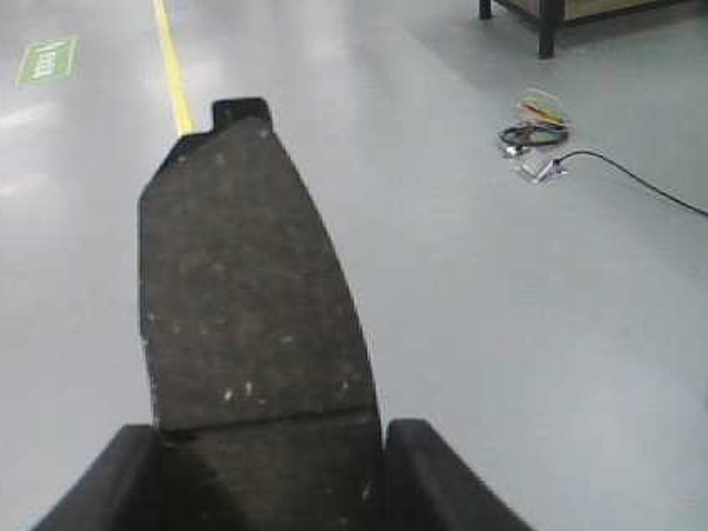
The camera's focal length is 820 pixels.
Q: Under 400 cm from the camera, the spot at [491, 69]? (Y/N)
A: Y
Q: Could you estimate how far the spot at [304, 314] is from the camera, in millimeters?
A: Roughly 126 mm.
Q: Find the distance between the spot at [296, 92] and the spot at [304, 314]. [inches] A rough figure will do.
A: Somewhere around 122 in.
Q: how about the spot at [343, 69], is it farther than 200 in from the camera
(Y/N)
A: N
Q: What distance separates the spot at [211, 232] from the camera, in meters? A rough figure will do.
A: Roughly 0.13 m.
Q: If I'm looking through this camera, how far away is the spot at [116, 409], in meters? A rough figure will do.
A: Around 1.67 m.
